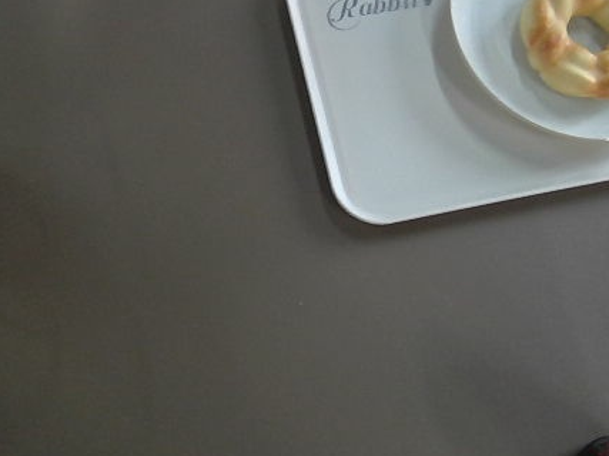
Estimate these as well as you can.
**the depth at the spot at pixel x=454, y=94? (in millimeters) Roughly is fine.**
487mm

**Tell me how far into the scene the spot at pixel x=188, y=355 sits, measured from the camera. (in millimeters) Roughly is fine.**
441mm

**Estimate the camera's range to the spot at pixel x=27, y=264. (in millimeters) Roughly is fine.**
452mm

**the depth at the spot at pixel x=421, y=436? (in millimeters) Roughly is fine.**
433mm

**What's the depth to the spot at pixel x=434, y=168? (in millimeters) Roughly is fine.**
473mm

